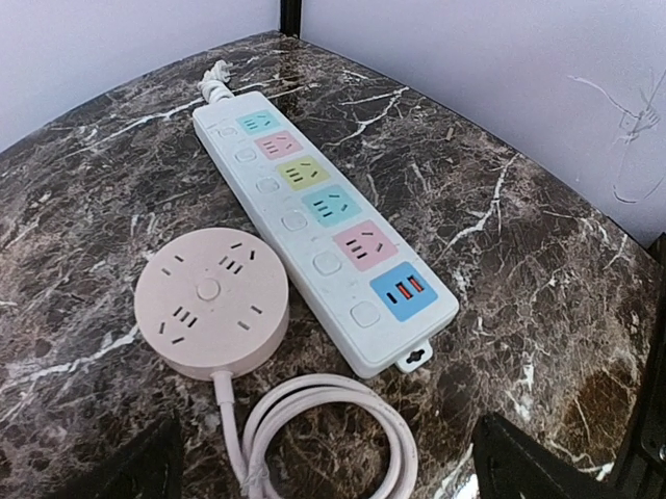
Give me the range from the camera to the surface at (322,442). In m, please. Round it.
Estimated at 0.19m.
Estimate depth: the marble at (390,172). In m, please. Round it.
Close to 0.33m.
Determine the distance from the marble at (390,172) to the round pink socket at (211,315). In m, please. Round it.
About 0.22m.
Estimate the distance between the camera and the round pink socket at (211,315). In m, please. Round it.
Close to 0.20m.
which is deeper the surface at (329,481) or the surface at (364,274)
The surface at (364,274) is deeper.
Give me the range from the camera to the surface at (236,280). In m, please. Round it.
The surface at (236,280) sits about 0.22m away.
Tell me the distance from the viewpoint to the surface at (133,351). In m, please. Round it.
0.21m, roughly.
